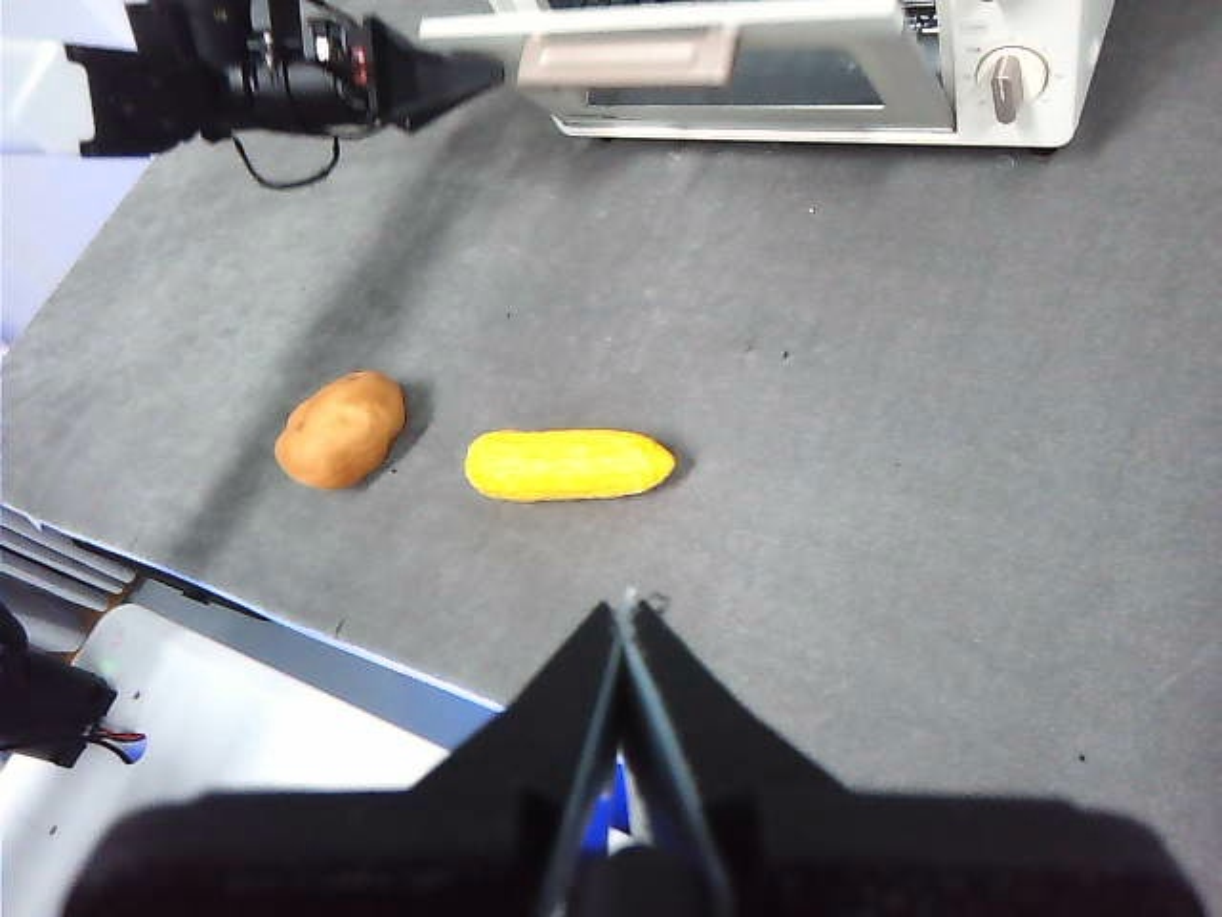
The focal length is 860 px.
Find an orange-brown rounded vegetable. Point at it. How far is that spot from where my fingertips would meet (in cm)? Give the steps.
Where the fingertips would meet: pixel (625, 622), depth ~ 13.4 cm
Orange-brown rounded vegetable: pixel (337, 438), depth ~ 56.8 cm
Forward = object depth - fingertip depth = 56.8 - 13.4 = 43.4 cm
Right of the fingertips ~ -19.1 cm
Down from the fingertips ~ -3.7 cm
Straight-line distance = sqrt(forward**2 + right**2 + down**2) = sqrt(43.4**2 + (-19.1)**2 + (-3.7)**2) = 47.6 cm
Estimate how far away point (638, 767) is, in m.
0.106
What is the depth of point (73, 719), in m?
0.556
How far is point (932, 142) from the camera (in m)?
0.532
